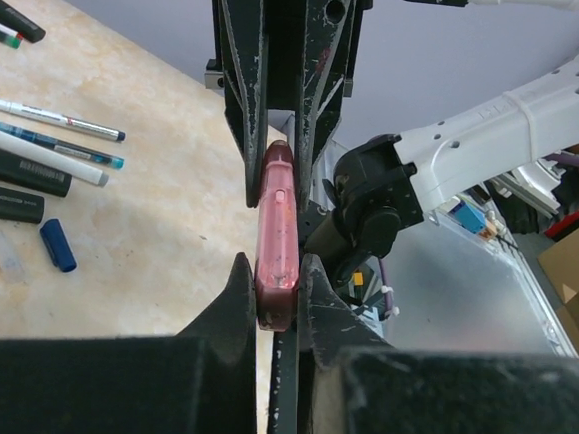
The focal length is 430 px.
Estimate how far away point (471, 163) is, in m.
0.37
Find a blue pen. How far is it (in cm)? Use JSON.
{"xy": [37, 138], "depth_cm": 36.5}
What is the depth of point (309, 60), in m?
0.17
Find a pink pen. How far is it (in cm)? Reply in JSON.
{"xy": [276, 265], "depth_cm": 12.2}
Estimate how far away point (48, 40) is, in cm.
47.6
